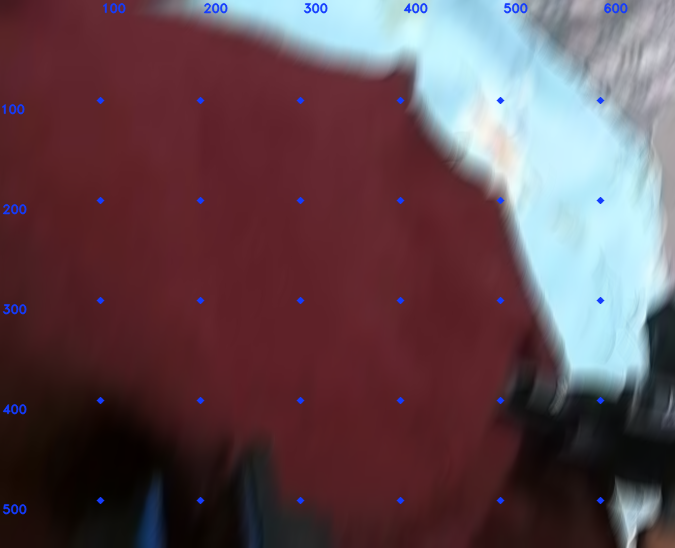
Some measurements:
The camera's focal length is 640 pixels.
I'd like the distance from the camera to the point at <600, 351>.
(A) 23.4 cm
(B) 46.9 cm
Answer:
B
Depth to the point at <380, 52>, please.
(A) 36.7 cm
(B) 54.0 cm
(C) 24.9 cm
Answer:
A
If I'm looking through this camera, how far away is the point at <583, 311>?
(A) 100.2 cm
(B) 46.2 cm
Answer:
B
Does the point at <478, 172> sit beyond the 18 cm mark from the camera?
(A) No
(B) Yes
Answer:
B
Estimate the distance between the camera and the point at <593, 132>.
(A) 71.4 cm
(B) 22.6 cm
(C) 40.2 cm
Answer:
A
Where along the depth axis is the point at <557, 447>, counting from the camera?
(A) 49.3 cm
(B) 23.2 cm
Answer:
B
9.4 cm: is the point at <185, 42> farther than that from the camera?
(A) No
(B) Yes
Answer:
B
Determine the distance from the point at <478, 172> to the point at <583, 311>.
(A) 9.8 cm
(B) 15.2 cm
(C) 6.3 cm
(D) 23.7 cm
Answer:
B
